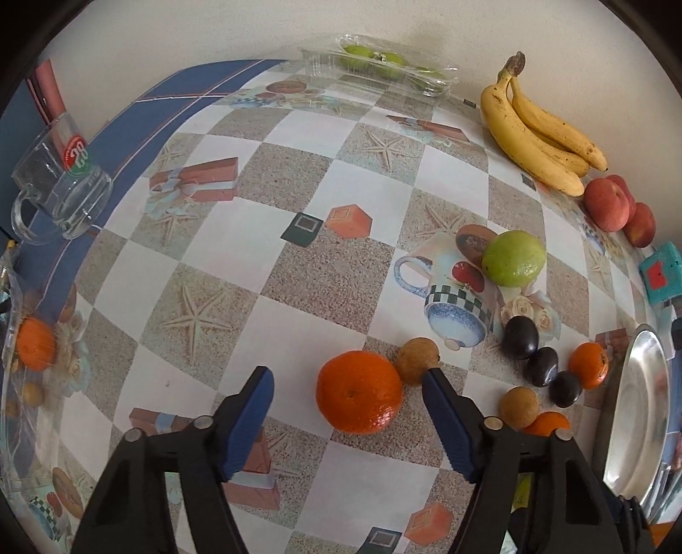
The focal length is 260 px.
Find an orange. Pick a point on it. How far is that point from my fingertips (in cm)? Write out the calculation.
Where the fingertips would meet: at (345, 368), depth ≈ 13.1 cm
Orange: at (358, 395), depth ≈ 10.4 cm
Ahead = object depth - fingertip depth = 10.4 - 13.1 = -2.7 cm
Right of the fingertips ≈ 0.6 cm
Down from the fingertips ≈ 0.5 cm
Total distance = √(ahead² + right² + down²) = √((-2.7)² + 0.6² + 0.5²) = 2.8 cm
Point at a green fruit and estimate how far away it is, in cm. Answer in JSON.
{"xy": [515, 258], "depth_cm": 13.8}
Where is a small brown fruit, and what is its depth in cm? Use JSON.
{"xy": [519, 406], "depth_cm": 11.8}
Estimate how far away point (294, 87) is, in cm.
24.3
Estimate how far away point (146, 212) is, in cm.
16.4
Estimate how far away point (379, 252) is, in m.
0.166
